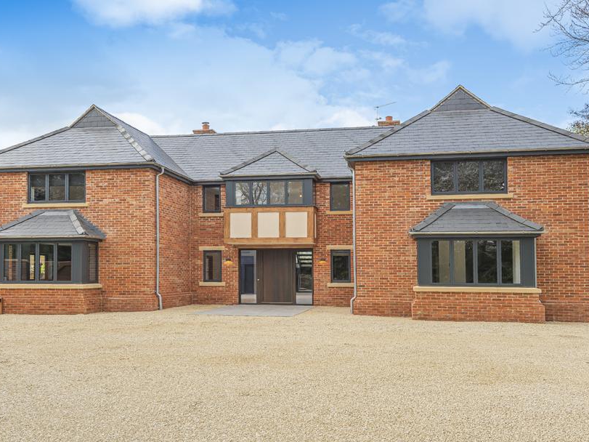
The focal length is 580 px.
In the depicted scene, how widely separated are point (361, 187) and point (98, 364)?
963cm

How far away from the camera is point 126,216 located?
17646 mm

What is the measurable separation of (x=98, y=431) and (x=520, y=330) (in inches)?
391

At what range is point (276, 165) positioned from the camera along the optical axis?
63.1 feet

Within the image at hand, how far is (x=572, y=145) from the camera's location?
596 inches

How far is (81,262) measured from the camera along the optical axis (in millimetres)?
16684

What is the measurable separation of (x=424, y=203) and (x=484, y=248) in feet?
6.88

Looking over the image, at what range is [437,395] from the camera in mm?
6650

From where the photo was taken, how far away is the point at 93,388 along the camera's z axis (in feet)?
23.1

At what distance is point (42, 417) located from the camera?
228 inches

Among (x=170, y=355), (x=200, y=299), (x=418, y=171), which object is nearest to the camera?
(x=170, y=355)

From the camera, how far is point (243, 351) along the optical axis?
32.1 ft

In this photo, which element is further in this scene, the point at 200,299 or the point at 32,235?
the point at 200,299

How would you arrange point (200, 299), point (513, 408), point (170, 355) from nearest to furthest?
1. point (513, 408)
2. point (170, 355)
3. point (200, 299)

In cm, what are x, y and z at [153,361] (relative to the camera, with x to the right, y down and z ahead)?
(-215, 214, 883)

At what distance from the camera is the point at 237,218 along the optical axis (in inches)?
752

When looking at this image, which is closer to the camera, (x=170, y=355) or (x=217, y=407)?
(x=217, y=407)

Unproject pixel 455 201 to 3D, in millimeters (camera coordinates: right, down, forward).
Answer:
(4387, -524, 15849)

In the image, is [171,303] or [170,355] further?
[171,303]

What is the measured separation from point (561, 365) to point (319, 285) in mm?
11544

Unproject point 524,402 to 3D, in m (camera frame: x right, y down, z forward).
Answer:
(2.51, 1.98, 6.36)

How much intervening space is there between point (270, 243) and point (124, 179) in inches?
197

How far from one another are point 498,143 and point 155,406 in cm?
1251
